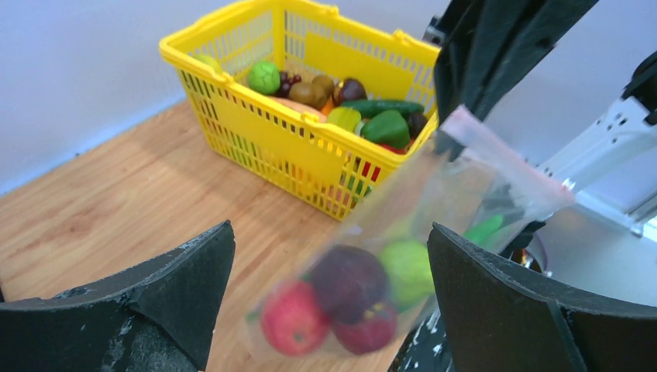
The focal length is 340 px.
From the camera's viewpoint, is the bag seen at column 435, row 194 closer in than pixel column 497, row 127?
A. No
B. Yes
B
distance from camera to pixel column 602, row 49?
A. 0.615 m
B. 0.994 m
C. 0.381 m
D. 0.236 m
A
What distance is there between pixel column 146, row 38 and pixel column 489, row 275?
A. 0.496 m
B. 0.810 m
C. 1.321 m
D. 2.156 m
B
